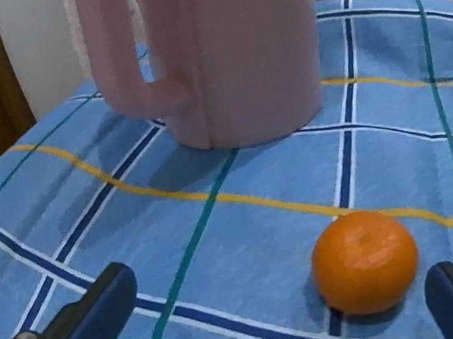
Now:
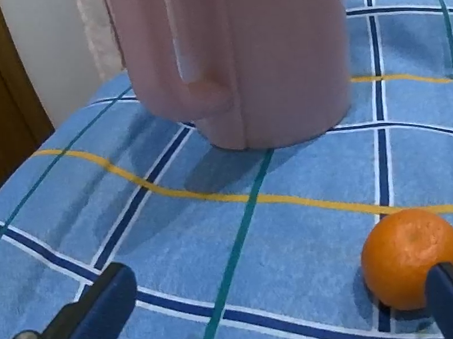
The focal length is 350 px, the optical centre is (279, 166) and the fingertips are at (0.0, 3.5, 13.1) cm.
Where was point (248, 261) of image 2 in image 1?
[201, 260]
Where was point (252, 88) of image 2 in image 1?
[216, 88]
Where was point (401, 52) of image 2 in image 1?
[375, 55]
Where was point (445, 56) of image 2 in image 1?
[420, 59]
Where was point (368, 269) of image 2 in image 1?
[318, 272]
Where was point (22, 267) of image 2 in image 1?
out of view
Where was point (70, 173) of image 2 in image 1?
[40, 168]
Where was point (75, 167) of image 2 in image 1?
[45, 162]
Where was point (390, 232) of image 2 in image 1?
[340, 235]
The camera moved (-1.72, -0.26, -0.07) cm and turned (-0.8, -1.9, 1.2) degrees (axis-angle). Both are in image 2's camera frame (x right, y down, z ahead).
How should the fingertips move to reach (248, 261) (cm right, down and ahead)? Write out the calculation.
In image 1: (201, 260)
Lens distortion: small
Without the rotation = (201, 260) rotated by (0.8, 1.9, -1.2) degrees = (215, 256)
Shift in x = 215 - 248 = -33 px
Pixels from centre = 215 - 279 = -64 px
Depth = (focal length · move right - pixels from centre · move ahead) / shift = (350 · (-1.72) - (-64) · (-0.07)) / (-33) = (-602 - 4.48) / (-33) = -606.48 / (-33) = 18.4 cm
Right of the camera ≈ -1.7 cm
Down from the camera ≈ 5.2 cm
Offset = (right, down, depth) - fingertips = (-1.7, 5.2, 18.4) - (0.0, 3.5, 13.1) = (-1.7, 1.7, 5.3) cm
Would the fingertips close on that exact spot? no
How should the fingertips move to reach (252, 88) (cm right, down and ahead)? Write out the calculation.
In image 1: (216, 88)
Lens distortion: small
Without the rotation = (216, 88) rotated by (0.8, 1.9, -1.2) degrees = (226, 85)
Shift in x = 226 - 252 = -26 px
Pixels from centre = 226 - 279 = -53 px
Depth = (focal length · move right - pixels from centre · move ahead) / shift = (350 · (-1.72) - (-53) · (-0.07)) / (-26) = (-602 - 3.71) / (-26) = -605.71 / (-26) = 23.3 cm
Right of the camera = (x - centre x) · depth / focal length = (252 - 279) · 23.3 / 350 = -1.8 cm
Down from the camera = (y - centre y) · depth / focal length = (88 - 166) · 23.3 / 350 = -5.2 cm
Offset = (right, down, depth) - fingertips = (-1.8, -5.2, 23.3) - (0.0, 3.5, 13.1) = (-1.8, -8.7, 10.2) cm
Would the fingertips close on that exact spot? no
